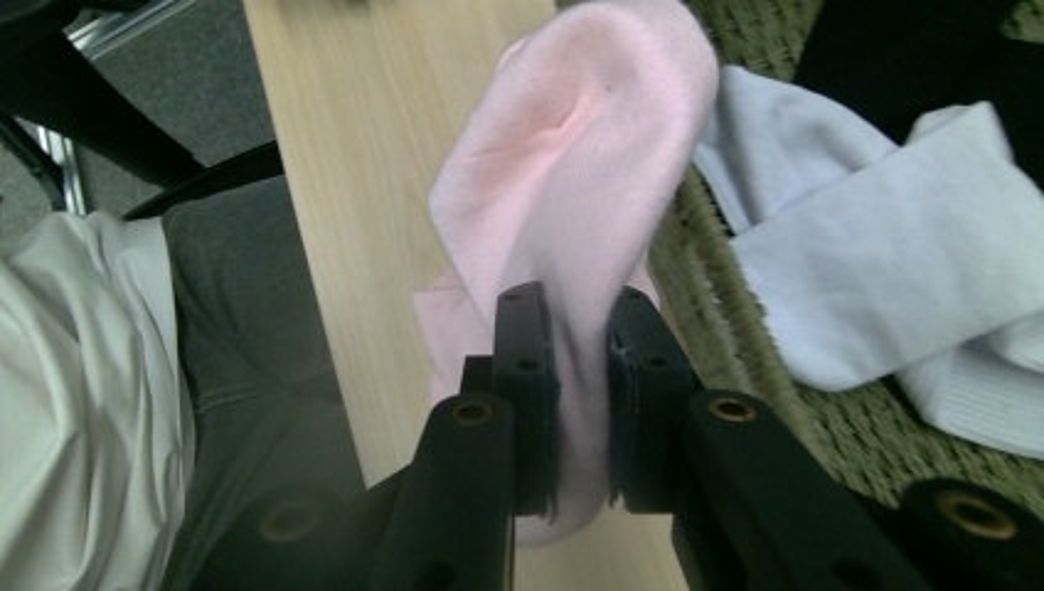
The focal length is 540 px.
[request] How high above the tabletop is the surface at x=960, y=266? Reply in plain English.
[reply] Its height is 3.4 centimeters.
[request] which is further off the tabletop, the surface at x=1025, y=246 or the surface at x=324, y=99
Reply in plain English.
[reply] The surface at x=1025, y=246 is higher.
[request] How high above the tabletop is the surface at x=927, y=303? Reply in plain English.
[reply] Its height is 2.9 centimeters.
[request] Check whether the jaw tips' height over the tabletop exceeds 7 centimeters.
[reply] Yes.
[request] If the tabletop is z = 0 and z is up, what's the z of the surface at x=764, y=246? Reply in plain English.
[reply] Its height is 2.9 centimeters.
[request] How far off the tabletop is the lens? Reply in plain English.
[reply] It's 27.6 centimeters up.
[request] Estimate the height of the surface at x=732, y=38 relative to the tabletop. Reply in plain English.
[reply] It's 0.0 centimeters up.
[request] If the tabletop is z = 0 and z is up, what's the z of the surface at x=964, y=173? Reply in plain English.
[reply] It's 3.4 centimeters up.
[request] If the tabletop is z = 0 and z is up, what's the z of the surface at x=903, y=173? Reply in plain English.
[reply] Its height is 3.2 centimeters.
